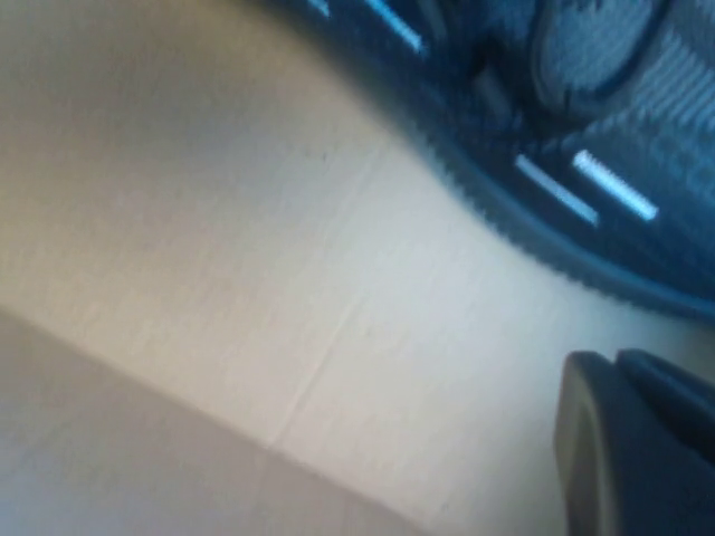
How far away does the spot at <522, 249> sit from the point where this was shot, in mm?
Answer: 202
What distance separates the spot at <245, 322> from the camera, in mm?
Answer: 206
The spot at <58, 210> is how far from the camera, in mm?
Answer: 203
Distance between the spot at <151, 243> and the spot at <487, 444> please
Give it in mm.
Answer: 121
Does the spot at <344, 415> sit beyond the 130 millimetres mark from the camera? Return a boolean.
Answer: True
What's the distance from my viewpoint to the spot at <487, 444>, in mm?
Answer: 212
